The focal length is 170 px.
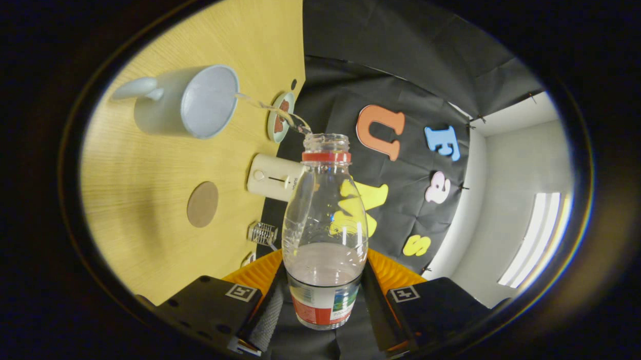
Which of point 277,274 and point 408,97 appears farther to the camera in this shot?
point 408,97

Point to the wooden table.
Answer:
(146, 198)

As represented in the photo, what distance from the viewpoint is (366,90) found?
2.728 ft

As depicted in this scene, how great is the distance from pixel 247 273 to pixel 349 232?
77 mm

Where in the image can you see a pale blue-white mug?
[190, 100]

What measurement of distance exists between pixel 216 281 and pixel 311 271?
0.196ft

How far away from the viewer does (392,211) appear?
3.075ft

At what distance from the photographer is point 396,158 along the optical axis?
906mm

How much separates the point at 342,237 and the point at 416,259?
54.79 inches

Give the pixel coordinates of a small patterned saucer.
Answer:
[278,121]

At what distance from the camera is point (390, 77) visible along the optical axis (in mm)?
840

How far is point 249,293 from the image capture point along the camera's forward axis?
0.200ft

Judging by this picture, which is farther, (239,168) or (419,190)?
(419,190)

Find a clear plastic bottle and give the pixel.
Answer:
(325, 219)

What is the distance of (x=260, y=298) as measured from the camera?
0.208ft

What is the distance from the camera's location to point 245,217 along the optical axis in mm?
509

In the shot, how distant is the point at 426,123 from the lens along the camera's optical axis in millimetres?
922

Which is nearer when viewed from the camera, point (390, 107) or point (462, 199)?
point (390, 107)

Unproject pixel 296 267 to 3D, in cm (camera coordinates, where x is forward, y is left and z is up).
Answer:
(9.4, 1.6, -6.4)

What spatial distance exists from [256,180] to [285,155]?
14.91 inches

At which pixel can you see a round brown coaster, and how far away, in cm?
(202,204), 24.6 cm

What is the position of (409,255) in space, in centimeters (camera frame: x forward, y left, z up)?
(101.4, -66.3, -64.8)
